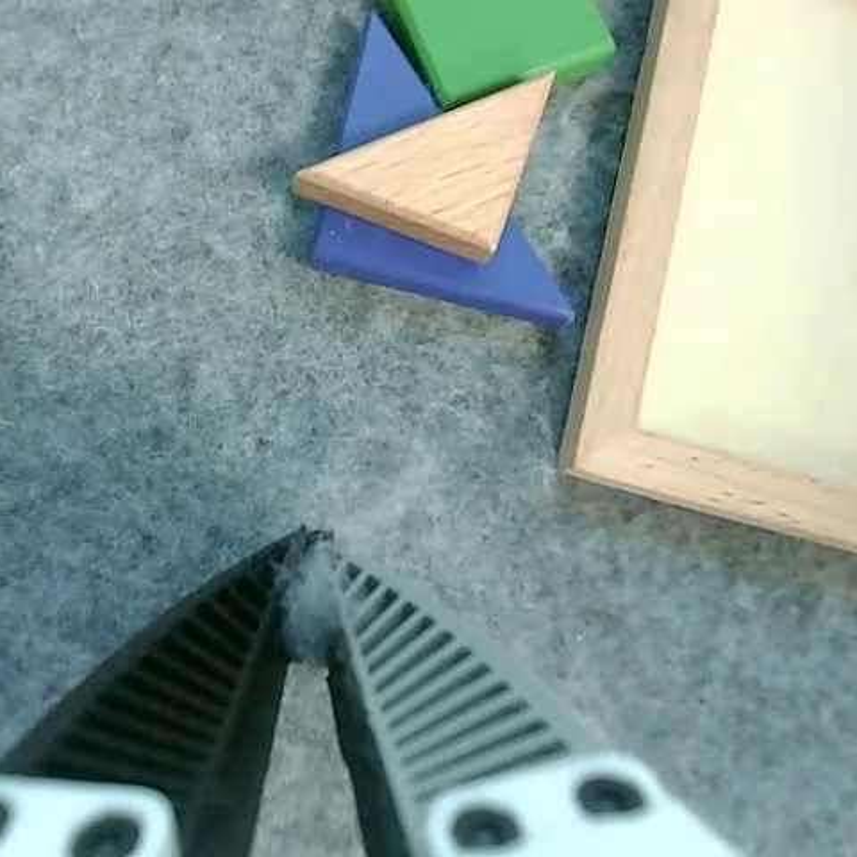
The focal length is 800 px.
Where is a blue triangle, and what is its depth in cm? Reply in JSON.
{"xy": [457, 272], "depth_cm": 13.8}
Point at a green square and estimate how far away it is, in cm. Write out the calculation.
Location: (502, 38)
Opposite edges: (407, 55), (613, 55)
Apparent size = 613 − 407 = 206 px
Physical size ≈ 3.8 cm
Distance = focal length × physical size / apparent size = 800 × 3.8 / 206 = 14.8 cm
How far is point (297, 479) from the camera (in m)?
0.14
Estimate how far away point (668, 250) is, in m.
0.14
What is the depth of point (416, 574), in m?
0.14
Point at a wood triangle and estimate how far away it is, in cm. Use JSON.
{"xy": [440, 166], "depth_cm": 13.2}
